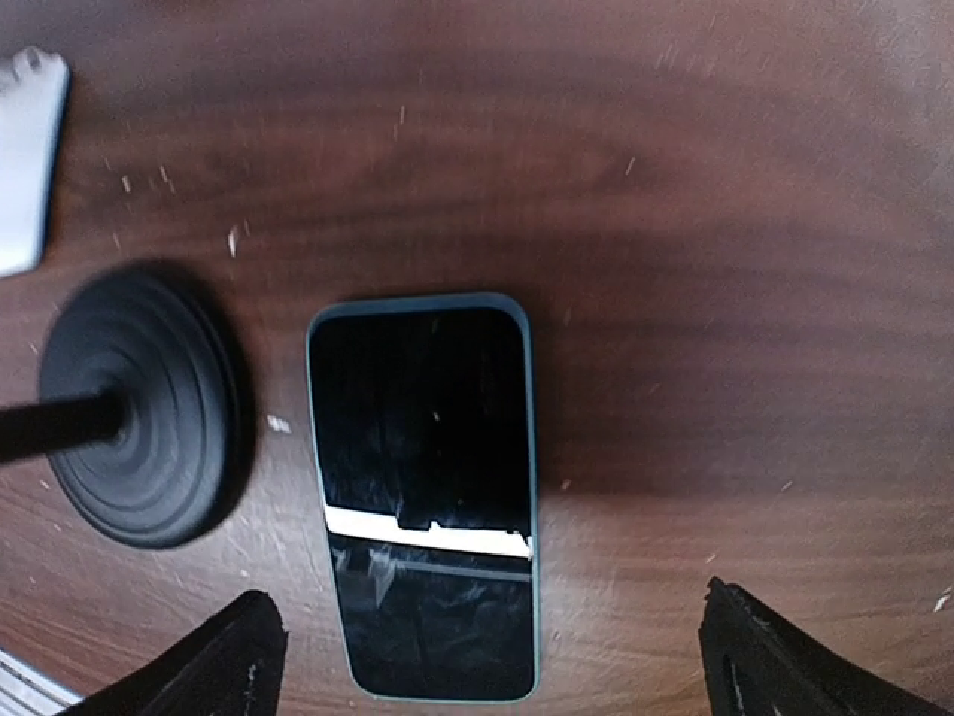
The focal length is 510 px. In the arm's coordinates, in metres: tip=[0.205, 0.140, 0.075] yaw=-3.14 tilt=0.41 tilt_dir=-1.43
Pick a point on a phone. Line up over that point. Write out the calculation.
Phone: pixel (419, 381)
Spot straight below the gripper: (504, 524)
Offset right in the picture ~ -0.026 m
Offset up in the picture ~ 0.046 m
Picture right, in the arm's axes = (cos(yaw), sin(yaw)) = (cos(-3.14), sin(-3.14)) = (-1.000, -0.002)
Picture up, in the arm's axes = (-sin(yaw), cos(yaw)) = (0.002, -1.000)
Move = offset right * picture right + offset up * picture up = -0.026 * (-1.000, -0.002) + 0.046 * (0.002, -1.000) = (0.026, -0.046) m
Goal = tip + move = (0.205, 0.140) + (0.026, -0.046) = (0.231, 0.094) m
Distance to move = sqrt(0.026**2 + (-0.046)**2) = 0.053 m
Lined up before moving (within 0.02 m)? 0.053 >= 0.02, so no
